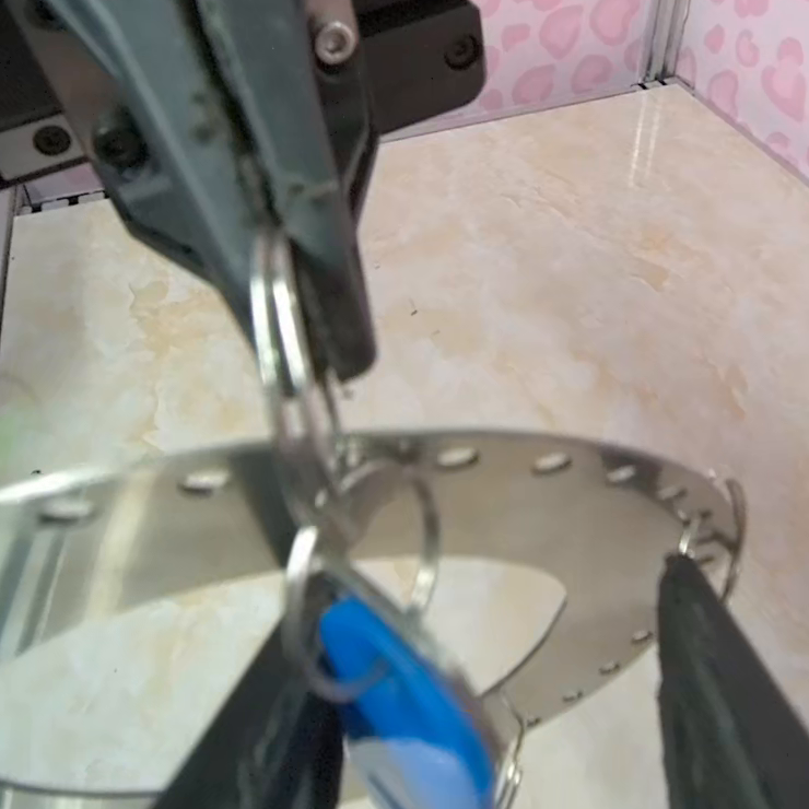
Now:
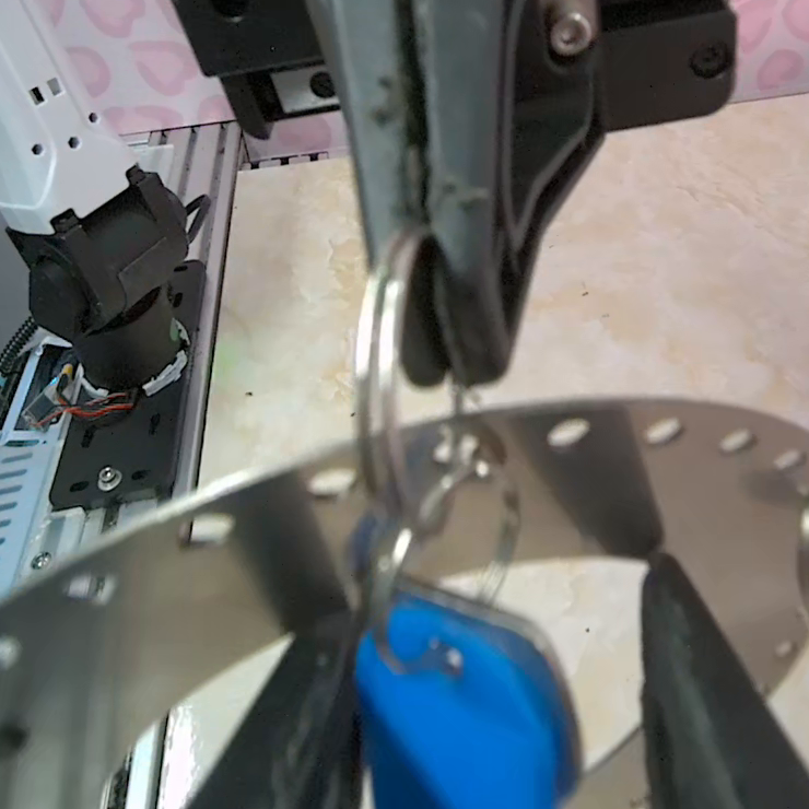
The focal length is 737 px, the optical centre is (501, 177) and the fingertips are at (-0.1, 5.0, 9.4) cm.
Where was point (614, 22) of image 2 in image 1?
[370, 28]
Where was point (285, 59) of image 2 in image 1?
[0, 118]
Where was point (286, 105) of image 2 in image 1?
[6, 171]
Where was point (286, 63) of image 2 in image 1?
[2, 123]
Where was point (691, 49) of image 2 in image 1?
[442, 45]
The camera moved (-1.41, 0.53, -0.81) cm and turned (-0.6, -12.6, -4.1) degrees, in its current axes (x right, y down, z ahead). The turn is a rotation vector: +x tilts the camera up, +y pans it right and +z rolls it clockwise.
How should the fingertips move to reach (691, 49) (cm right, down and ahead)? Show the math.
Same point in image 1: (442, 45)
Lens distortion: small
With the camera's turn undone = (442, 45) rotated by (0.6, 12.6, 4.1) degrees = (615, 38)
Parallax in x = 615 − 691 = -76 px
Pixels from centre = 615 − 501 = 114 px
Depth = (focal length × move right − pixels from centre × move ahead) / parallax = (737 × (-1.41) − 114 × (-0.81)) / (-76) = (-1039.17 − (-92.34)) / (-76) = -946.83 / (-76) = 12.5 cm
Right of the camera ≈ 3.2 cm
Down from the camera ≈ -2.0 cm
From the fingertips = (right, down, depth) − fingertips = (3.2, -2.0, 12.5) − (-0.1, 5.0, 9.4) = (3.3, -7.0, 3.1) cm
Between the fingers? no
